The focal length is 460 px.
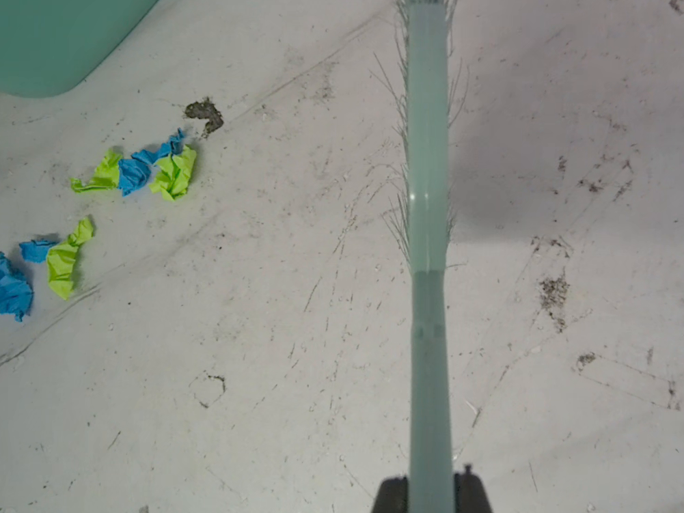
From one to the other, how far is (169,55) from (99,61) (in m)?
0.057

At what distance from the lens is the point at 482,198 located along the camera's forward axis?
0.839 feet

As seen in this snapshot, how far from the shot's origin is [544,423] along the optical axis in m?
0.230

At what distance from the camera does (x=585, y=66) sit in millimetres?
241

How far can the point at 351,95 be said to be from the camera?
0.968 ft

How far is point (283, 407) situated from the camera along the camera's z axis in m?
0.288

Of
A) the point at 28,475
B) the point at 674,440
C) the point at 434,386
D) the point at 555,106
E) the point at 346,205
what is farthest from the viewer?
the point at 28,475

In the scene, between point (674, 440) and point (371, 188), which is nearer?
point (674, 440)

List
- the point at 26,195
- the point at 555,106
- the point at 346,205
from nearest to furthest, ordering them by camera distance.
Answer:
the point at 555,106, the point at 346,205, the point at 26,195

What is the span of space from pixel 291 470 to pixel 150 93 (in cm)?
25.9

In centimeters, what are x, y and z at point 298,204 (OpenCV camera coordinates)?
(-2.4, -3.1, 30.1)

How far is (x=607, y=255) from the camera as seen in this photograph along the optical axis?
226 mm

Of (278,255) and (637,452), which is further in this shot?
(278,255)

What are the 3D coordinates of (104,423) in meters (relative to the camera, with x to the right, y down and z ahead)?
(-0.148, 0.100, 0.336)

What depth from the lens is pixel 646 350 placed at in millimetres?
214

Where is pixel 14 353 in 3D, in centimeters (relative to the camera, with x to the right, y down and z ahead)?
(-22.1, 6.2, 37.1)

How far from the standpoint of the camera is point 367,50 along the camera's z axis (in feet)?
0.966

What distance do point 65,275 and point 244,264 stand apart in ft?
0.424

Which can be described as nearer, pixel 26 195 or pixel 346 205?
pixel 346 205

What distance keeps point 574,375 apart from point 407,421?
0.308 ft

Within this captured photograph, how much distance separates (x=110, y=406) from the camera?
335mm

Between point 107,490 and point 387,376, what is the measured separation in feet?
0.639

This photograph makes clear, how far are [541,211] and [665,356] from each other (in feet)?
0.310
